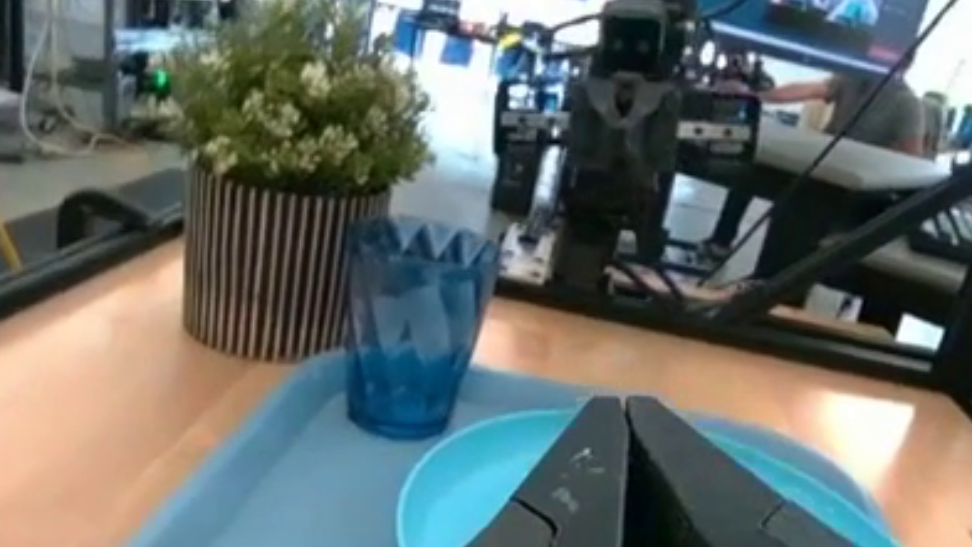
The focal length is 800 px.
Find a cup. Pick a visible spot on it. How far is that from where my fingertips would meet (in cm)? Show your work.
Where the fingertips would meet: at (617, 447), depth ≈ 11.0 cm
Cup: at (414, 325), depth ≈ 44.6 cm
Forward = object depth - fingertip depth = 44.6 - 11.0 = 33.6 cm
Right of the fingertips ≈ -8.2 cm
Down from the fingertips ≈ -0.9 cm
Total distance = sqrt(forward^2 + right^2 + down^2) = sqrt(33.6^2 + (-8.2)^2 + (-0.9)^2) = 34.6 cm
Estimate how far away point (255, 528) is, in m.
0.37
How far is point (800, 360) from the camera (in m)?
0.77
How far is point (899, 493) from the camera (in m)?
0.55
